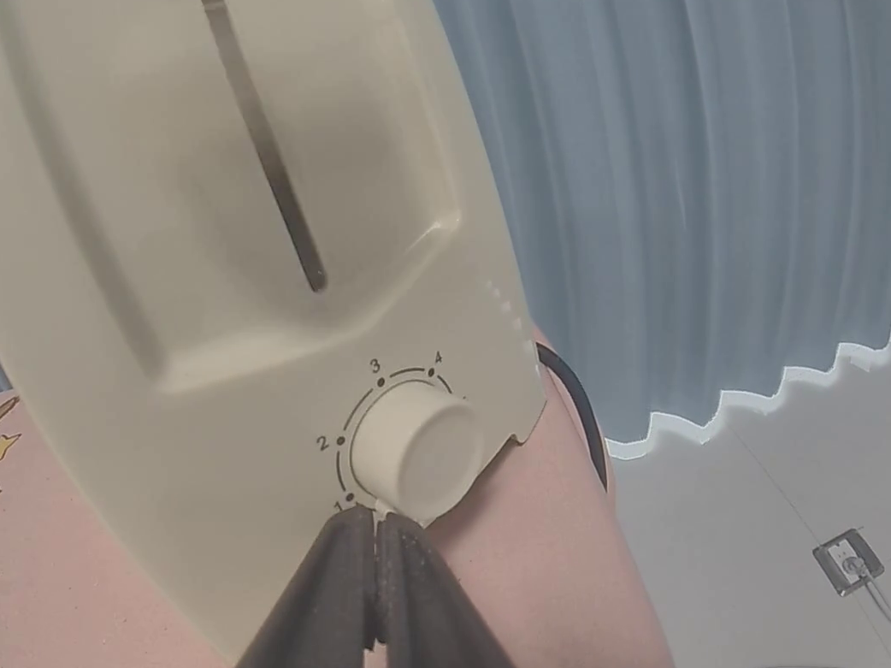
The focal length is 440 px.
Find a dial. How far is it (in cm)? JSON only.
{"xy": [421, 449], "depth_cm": 8.8}
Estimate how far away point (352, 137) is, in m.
0.09
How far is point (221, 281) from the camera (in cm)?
7.7
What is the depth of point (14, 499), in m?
0.18
